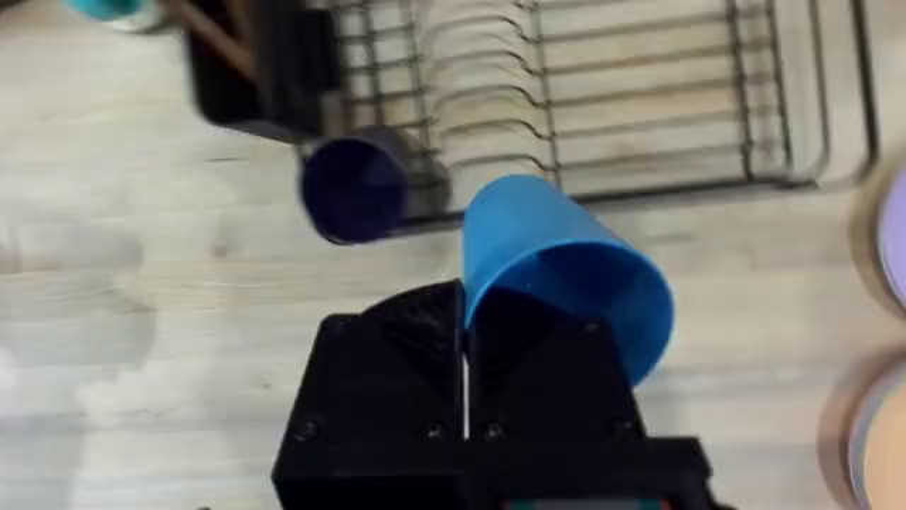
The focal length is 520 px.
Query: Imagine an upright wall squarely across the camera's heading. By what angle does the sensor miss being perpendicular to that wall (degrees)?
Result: 5
